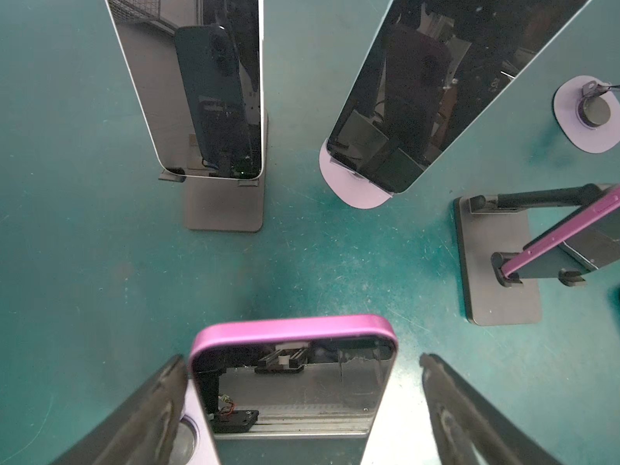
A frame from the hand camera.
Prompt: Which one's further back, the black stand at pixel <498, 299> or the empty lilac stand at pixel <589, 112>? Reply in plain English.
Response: Comparing the empty lilac stand at pixel <589, 112> and the black stand at pixel <498, 299>, the more distant object is the empty lilac stand.

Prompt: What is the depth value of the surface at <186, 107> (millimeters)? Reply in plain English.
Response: The surface at <186, 107> has a depth from the camera of 150 millimeters.

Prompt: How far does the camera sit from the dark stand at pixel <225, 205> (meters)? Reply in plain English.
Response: The camera is separated from the dark stand at pixel <225, 205> by 0.234 meters.

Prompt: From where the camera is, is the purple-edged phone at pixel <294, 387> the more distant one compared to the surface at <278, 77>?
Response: no

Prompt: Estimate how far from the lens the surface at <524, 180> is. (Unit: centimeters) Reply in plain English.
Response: From the lens, the surface at <524, 180> is about 27.8 centimeters away.

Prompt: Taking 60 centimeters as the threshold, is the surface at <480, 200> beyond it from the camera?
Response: no

